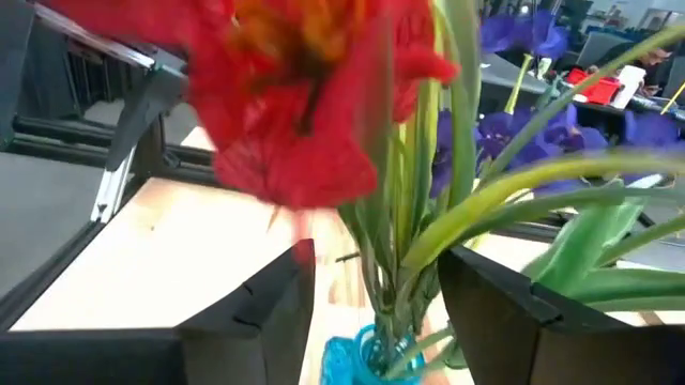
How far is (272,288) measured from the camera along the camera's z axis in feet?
0.237

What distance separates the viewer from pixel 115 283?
1.168ft

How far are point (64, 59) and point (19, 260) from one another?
6.836 feet

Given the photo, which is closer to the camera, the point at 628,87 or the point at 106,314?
the point at 106,314

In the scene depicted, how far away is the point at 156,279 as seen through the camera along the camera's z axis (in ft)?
1.216

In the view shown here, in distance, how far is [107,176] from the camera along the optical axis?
0.432 meters

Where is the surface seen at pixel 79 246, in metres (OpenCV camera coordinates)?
(-0.301, 0.060, 0.381)

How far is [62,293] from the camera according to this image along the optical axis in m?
0.335

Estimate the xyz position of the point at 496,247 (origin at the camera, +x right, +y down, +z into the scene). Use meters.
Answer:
(0.227, 0.085, 0.537)

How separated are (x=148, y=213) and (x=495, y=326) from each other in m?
0.478

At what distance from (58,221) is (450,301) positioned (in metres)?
0.478

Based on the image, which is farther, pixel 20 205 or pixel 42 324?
pixel 20 205

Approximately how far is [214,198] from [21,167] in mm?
251

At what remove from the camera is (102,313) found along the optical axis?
0.327 m

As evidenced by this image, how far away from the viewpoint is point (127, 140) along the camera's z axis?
246mm

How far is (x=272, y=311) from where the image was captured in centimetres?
6.3

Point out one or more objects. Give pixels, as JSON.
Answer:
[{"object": "red bloom", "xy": [300, 96]}, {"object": "green stems", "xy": [412, 246]}]

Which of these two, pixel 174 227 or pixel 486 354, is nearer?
pixel 486 354
